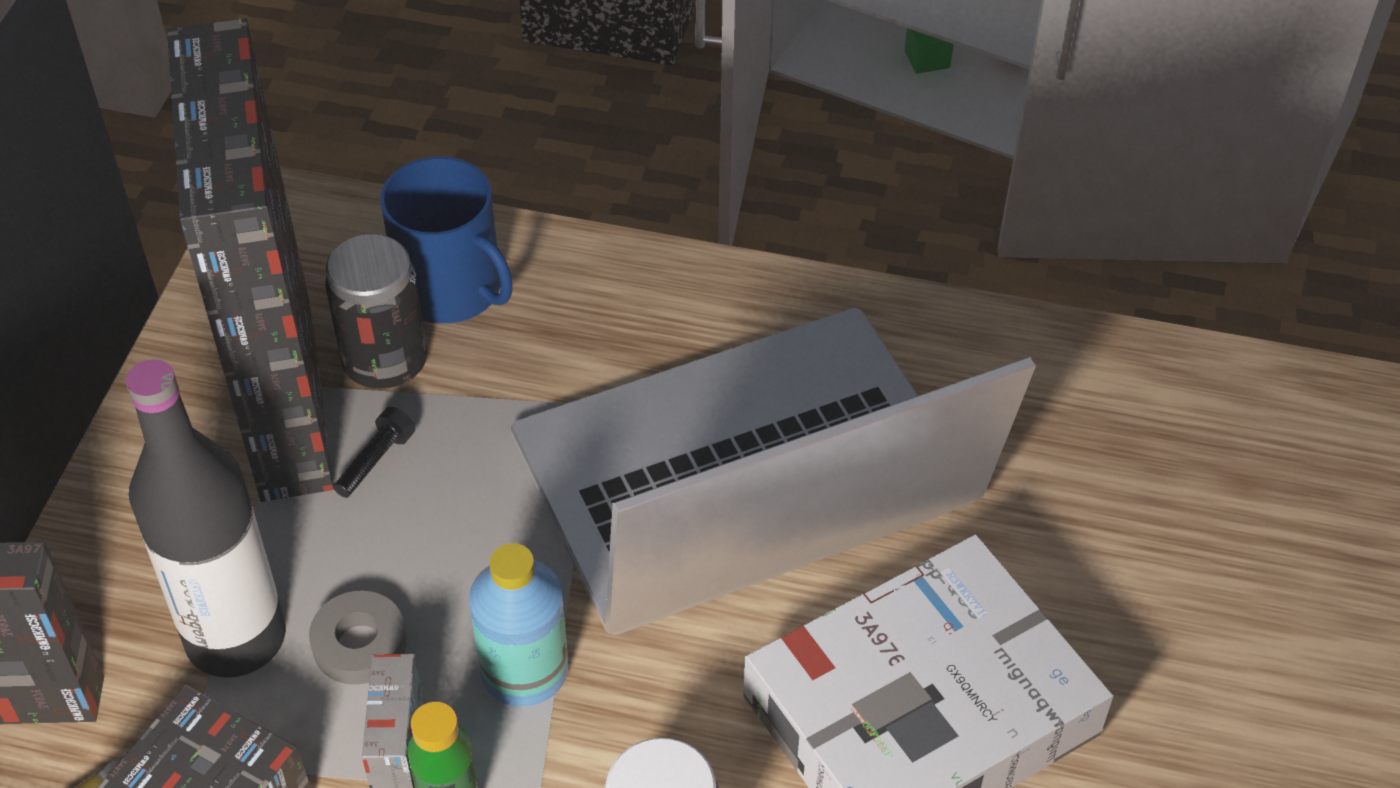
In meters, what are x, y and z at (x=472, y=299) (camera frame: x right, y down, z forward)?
(-0.191, -0.079, 1.660)

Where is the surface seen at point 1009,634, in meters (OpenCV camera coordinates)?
(0.222, 0.172, 1.413)

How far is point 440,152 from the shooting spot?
8.880 ft

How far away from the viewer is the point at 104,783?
1.31 meters

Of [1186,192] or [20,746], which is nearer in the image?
[20,746]

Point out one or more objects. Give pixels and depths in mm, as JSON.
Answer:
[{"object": "mug", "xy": [453, 257], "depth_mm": 1612}, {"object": "jar", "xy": [376, 311], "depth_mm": 1546}]

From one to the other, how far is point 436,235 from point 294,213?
22.3 cm

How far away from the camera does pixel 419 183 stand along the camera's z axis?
1658 mm

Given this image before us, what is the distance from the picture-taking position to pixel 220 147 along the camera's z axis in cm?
134.7

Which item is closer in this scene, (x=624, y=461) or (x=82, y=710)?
(x=82, y=710)

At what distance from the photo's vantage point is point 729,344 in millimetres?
1659

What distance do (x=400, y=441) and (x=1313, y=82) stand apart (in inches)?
50.91

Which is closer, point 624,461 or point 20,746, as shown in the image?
point 20,746

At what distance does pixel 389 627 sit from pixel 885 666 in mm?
366

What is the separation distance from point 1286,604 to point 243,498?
777 millimetres

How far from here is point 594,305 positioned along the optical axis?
5.530 ft

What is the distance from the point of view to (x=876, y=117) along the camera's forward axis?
275.5 cm

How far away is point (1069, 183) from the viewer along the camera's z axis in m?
2.48
